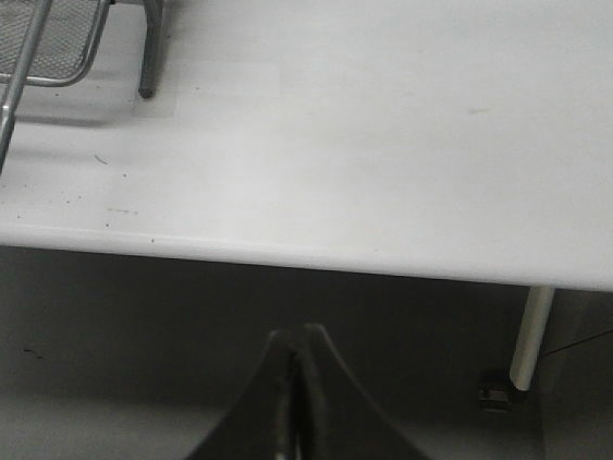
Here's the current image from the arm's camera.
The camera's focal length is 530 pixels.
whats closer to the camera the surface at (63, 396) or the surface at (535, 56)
The surface at (535, 56) sits closer.
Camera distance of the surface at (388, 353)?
Its depth is about 1.010 meters.
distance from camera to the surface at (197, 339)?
Somewhere near 1.020 meters.
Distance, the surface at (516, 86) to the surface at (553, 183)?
Close to 0.083 meters.
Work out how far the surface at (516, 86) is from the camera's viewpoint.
The depth is 0.411 meters.
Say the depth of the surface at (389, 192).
Depth: 0.373 meters.
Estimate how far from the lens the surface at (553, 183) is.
It's about 0.381 meters away.
